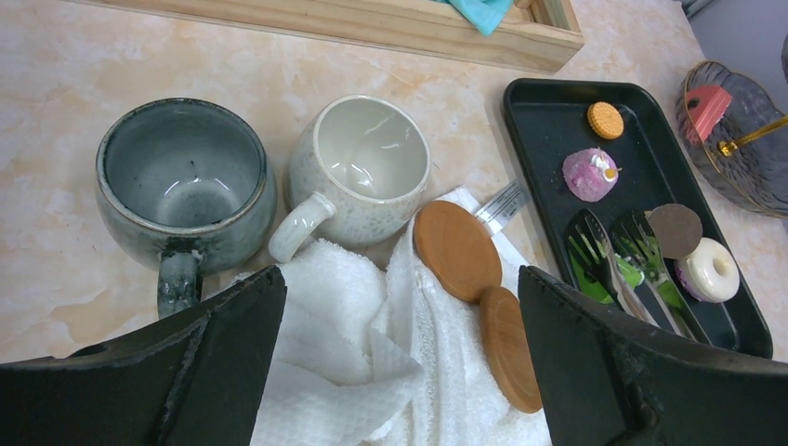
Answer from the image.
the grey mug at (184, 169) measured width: 9.0 cm
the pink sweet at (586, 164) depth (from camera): 40.5 cm
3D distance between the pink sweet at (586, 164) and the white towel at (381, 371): 30.7 cm
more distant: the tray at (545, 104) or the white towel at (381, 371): the tray
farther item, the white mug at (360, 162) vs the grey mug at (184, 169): the white mug
